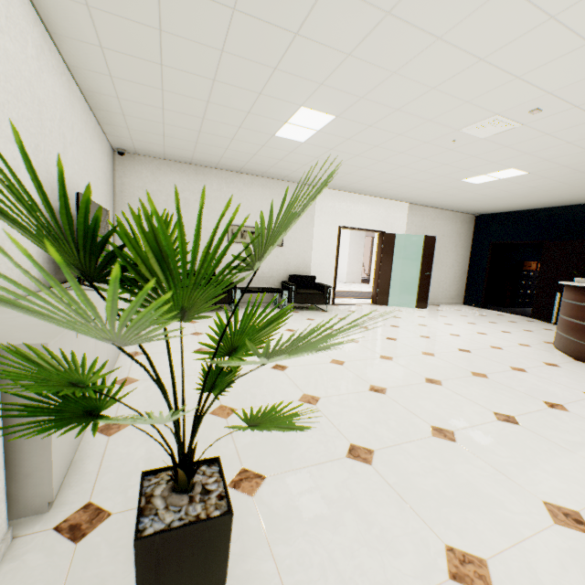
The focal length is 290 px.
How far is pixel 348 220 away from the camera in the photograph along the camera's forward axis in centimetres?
783

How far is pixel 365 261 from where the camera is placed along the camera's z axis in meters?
21.5

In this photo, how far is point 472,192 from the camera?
682 centimetres

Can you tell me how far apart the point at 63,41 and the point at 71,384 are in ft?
11.4

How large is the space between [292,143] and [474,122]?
2.47m

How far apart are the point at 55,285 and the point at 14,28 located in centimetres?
290

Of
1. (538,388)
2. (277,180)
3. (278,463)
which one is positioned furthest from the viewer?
(277,180)

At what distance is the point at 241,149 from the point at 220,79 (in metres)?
2.03

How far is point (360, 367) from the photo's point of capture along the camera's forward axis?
11.3ft

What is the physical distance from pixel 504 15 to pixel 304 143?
2.87m

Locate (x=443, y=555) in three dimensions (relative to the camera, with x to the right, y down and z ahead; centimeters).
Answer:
(66, 114, 127)

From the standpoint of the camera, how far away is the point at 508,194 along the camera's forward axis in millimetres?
6754

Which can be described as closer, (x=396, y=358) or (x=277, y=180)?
(x=396, y=358)

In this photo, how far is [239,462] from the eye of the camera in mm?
1751

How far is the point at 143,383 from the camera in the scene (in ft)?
8.74

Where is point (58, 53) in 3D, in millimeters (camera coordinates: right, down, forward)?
(-2225, -2278, 2787)

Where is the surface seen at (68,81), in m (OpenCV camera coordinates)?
(-2.34, -2.20, 3.05)

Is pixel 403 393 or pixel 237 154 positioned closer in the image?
pixel 403 393

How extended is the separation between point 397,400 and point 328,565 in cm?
169

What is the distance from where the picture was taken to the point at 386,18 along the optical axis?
7.00 feet

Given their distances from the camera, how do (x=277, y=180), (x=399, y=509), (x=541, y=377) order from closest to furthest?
1. (x=399, y=509)
2. (x=541, y=377)
3. (x=277, y=180)

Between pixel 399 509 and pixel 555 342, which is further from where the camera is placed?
pixel 555 342

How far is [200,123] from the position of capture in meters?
4.14
